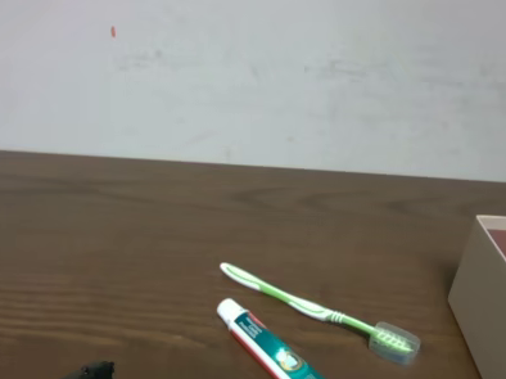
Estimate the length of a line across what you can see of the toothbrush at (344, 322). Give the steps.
Physical size: about 18.5 cm
Endpoints: (222, 270), (415, 353)
Size in the image = sqrt((415 - 222)^2 + (353 - 270)^2) = 210 px
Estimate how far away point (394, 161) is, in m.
0.619
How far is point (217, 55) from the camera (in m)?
0.527
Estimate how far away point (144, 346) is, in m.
0.312
